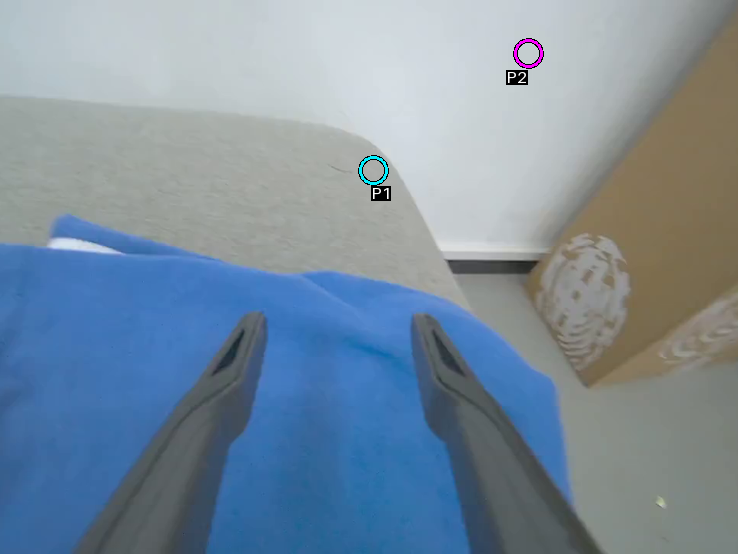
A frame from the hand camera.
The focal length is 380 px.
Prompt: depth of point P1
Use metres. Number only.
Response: 0.367

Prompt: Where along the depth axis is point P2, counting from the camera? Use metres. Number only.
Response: 0.529

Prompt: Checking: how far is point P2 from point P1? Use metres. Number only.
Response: 0.337

